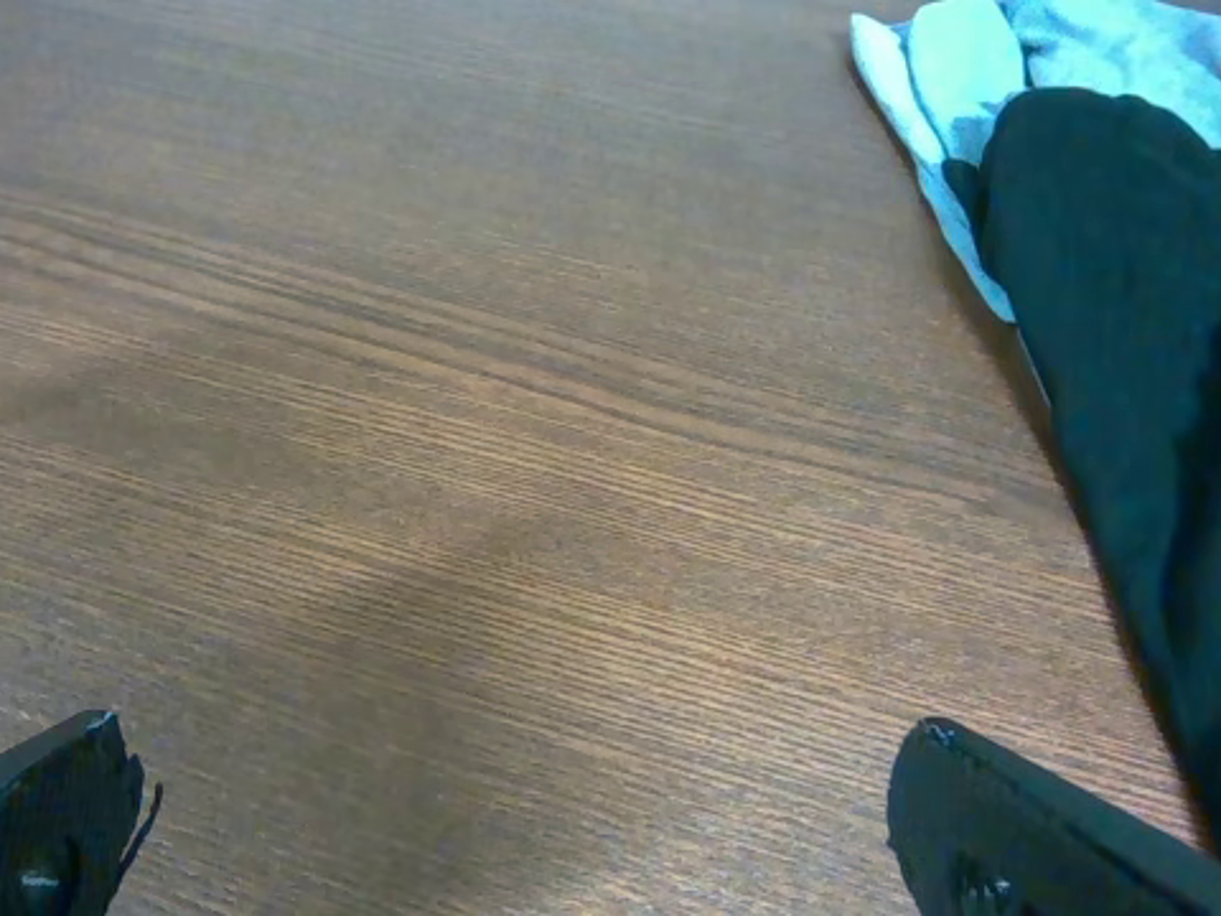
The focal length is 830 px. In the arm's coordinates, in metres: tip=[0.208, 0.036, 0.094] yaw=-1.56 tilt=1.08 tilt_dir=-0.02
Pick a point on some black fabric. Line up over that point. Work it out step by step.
Black fabric: at (1156, 240)
Spot straight below the gripper: (478, 905)
Gap right in the picture: about 0.225 m
Gap up in the picture: about 0.203 m
Picture right, in the arm's axes = (cos(yaw), sin(yaw)) = (cos(-1.56), sin(-1.56)) = (0.011, -1.000)
Picture up, in the arm's axes = (-sin(yaw), cos(yaw)) = (1.000, 0.011)
Move = gap right * picture right + gap up * picture up = 0.225 * (0.011, -1.000) + 0.203 * (1.000, 0.011) = (0.205, -0.223) m
New position = tip + move = (0.208, 0.036) + (0.205, -0.223) = (0.413, -0.187) m
Length of the move = sqrt(0.205^2 + (-0.223)^2) = 0.303 m
Lined up before moving (within 0.02 m)? 0.303 >= 0.02, so no
